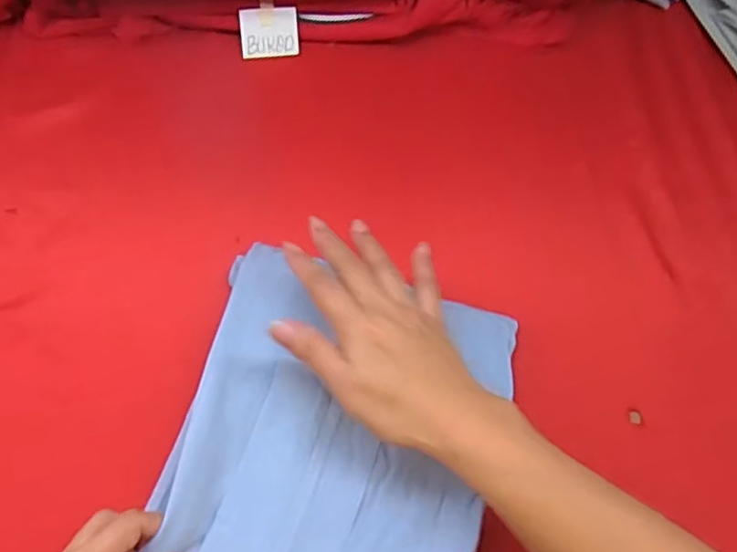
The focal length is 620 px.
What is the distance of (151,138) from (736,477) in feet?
1.748

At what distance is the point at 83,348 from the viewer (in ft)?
1.500

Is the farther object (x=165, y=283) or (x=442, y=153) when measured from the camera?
(x=442, y=153)

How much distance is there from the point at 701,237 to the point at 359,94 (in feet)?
1.052

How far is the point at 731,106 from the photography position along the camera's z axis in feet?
2.094

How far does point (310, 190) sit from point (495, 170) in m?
0.168

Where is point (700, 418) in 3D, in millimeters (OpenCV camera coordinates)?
(237, 105, 477)

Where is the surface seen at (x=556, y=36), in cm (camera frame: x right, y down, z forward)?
(17.7, -22.8, 64.6)

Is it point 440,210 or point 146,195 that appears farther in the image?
point 440,210

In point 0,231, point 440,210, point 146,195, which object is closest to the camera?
point 0,231

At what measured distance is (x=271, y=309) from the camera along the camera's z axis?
0.430 meters

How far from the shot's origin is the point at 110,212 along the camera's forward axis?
0.511 meters

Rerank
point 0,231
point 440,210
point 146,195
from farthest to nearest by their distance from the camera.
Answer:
1. point 440,210
2. point 146,195
3. point 0,231

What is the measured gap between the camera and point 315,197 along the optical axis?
57.3cm

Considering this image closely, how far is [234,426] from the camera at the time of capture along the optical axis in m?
0.385

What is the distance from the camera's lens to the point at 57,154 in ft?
1.694

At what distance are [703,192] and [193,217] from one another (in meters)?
0.446

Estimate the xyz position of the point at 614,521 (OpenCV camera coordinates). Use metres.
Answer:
(0.117, 0.120, 0.309)

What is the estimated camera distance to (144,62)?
0.573m

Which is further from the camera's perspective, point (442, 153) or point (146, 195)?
point (442, 153)

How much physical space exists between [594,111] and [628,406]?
0.941 feet

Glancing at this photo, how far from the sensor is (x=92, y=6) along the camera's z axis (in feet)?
1.880

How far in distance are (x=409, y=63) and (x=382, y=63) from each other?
26 mm
